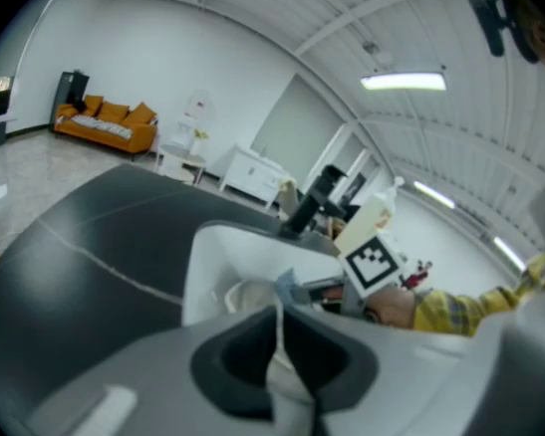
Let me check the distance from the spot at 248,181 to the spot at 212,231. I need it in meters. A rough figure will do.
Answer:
2.4
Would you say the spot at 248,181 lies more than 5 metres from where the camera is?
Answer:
Nope
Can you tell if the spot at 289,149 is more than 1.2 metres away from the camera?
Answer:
Yep
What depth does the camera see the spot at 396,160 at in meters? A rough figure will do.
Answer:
3.2
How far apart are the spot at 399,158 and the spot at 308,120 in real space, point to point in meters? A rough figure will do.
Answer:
2.7
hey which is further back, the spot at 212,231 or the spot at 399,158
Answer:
spot at 399,158
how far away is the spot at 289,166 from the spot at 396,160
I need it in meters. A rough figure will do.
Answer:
2.9
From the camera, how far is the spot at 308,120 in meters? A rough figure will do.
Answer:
2.7
